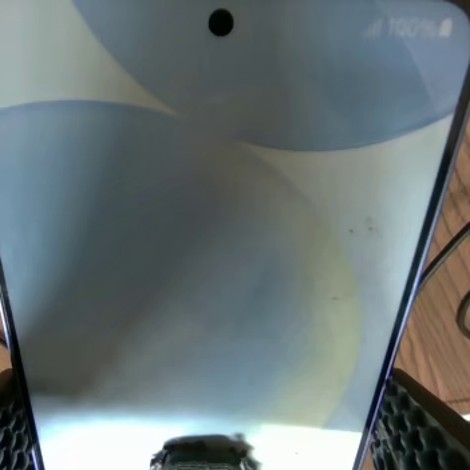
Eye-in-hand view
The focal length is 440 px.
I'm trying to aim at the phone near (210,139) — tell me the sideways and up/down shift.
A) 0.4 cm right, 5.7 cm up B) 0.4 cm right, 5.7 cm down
A)
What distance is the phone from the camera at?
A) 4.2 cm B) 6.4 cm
B)
